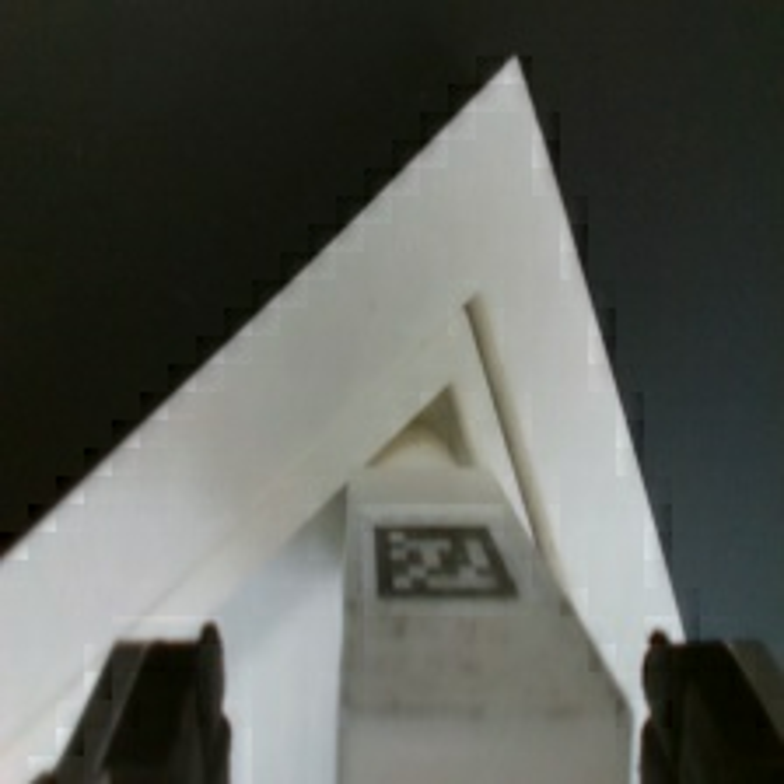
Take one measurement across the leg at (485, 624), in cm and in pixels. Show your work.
Actual size ≈ 2.9 cm
Edges: (344, 624), (579, 624)
Size in the image = 579 − 344 = 235 px
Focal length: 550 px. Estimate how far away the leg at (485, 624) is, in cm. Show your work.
Depth = focal length × actual size / size in the image = 550 × 2.9 / 235 = 6.8 cm
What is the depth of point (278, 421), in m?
0.11
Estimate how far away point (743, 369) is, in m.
0.15
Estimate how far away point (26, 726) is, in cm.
11.2
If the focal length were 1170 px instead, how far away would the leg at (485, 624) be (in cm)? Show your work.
Depth = focal length × actual size / size in the image = 1170 × 2.9 / 235 = 14.4 cm
